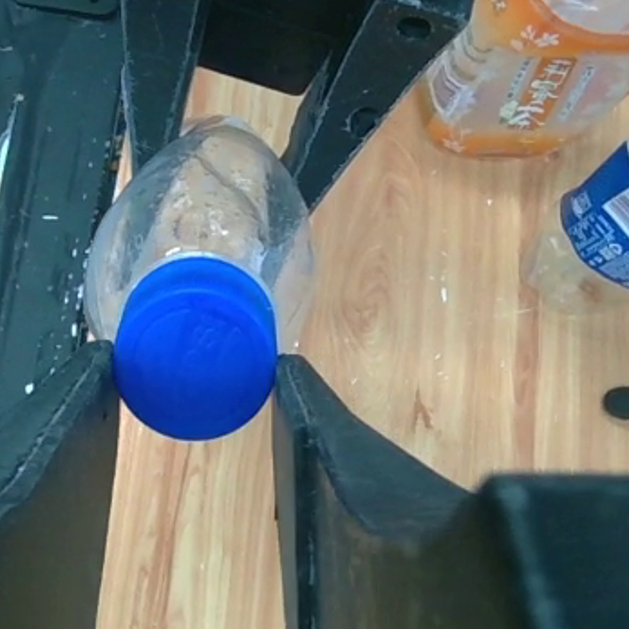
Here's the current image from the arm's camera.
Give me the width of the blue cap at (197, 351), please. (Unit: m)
about 0.029 m
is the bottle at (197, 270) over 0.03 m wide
yes
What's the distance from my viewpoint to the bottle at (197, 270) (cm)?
about 14.4 cm
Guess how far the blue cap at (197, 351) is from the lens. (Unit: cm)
about 13.6 cm
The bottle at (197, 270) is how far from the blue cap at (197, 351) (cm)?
about 1.6 cm
